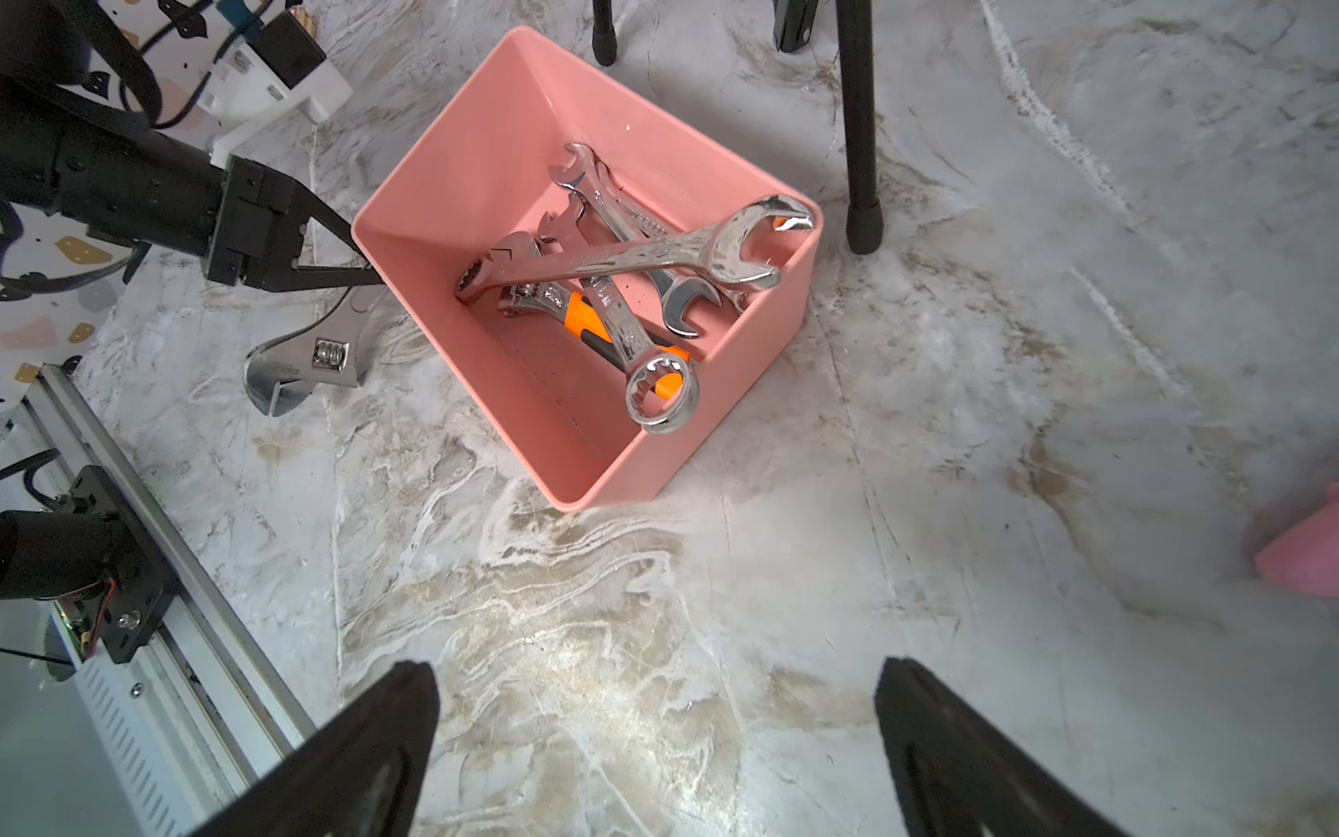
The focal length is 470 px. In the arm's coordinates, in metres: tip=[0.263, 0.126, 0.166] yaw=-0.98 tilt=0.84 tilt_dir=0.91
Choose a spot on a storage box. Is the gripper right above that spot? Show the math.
Storage box: pixel (467, 190)
Spot straight below the gripper: (764, 625)
Gap right in the image: about -0.166 m
Gap up in the image: about 0.243 m
Image right, in the arm's axes = (cos(yaw), sin(yaw)) = (cos(-0.98), sin(-0.98)) = (0.557, -0.830)
Image up, in the arm's axes = (-sin(yaw), cos(yaw)) = (0.830, 0.557)
Move = gap right * image right + gap up * image up = -0.166 * (0.557, -0.830) + 0.243 * (0.830, 0.557) = (0.109, 0.273) m
Goal = tip + move = (0.263, 0.126) + (0.109, 0.273) = (0.372, 0.399) m
Distance to move = sqrt(0.109^2 + 0.273^2) = 0.294 m
Lined up (within 0.02 m)? 0.294 >= 0.02, so no
